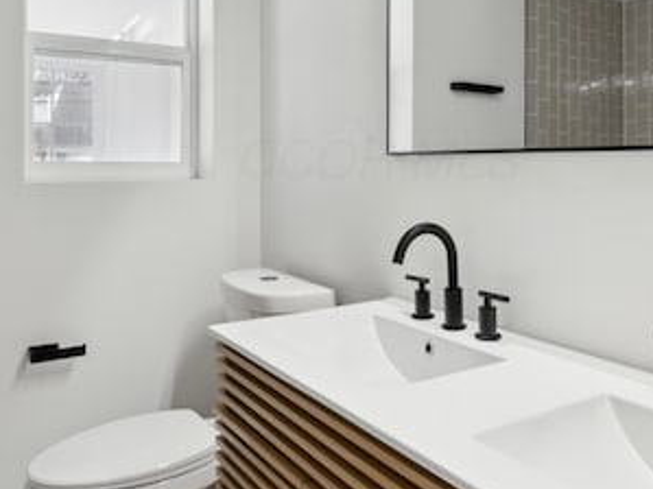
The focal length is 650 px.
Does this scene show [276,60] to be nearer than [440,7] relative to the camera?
No

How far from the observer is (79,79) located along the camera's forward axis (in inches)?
88.2

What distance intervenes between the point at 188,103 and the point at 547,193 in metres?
1.53

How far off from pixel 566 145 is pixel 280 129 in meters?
1.23

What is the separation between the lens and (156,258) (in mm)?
2244

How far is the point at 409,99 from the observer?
1.58 m

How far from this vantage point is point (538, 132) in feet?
4.01

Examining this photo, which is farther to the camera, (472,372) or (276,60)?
(276,60)

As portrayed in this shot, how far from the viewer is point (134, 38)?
7.56 feet

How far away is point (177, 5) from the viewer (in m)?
2.38

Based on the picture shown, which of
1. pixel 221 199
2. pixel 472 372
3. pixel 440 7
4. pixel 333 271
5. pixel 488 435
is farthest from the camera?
pixel 221 199

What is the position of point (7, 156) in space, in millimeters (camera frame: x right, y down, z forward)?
(-932, -272, 1992)

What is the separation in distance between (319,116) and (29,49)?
975 millimetres

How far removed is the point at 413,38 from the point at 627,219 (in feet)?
2.36

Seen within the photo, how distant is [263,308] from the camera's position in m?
1.90

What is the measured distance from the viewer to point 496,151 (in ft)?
4.38

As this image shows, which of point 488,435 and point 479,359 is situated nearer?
point 488,435

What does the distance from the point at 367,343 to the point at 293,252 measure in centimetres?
75

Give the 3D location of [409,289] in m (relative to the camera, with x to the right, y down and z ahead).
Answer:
(0.22, 0.11, 1.68)

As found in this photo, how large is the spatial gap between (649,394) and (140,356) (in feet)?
5.57

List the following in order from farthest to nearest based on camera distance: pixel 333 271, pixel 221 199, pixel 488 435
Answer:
pixel 221 199, pixel 333 271, pixel 488 435

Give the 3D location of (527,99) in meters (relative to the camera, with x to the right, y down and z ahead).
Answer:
(0.40, -0.29, 1.24)

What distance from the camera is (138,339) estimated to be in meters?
2.26
